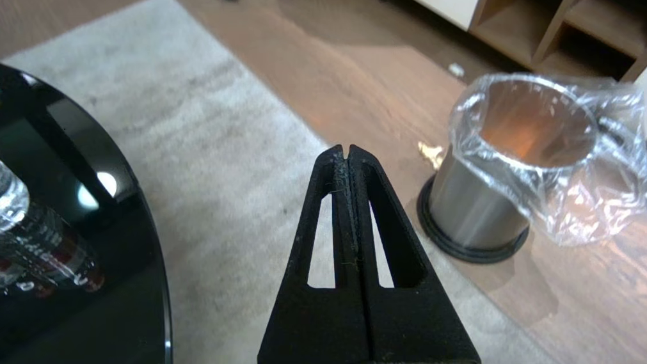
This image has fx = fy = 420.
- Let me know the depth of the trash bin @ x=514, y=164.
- The camera is 59.7 cm from the trash bin @ x=514, y=164.
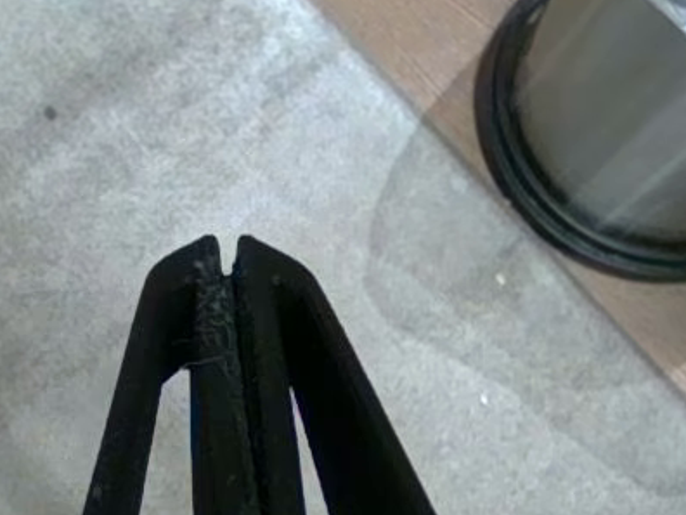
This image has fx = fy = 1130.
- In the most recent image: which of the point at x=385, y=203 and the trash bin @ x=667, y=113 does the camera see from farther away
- That's the point at x=385, y=203.
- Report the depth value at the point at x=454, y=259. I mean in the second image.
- About 77.0 cm.
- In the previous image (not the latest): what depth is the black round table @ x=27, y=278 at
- About 35.4 cm from the camera.
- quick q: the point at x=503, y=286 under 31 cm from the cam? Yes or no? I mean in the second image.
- no
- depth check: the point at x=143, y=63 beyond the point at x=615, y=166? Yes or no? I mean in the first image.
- yes
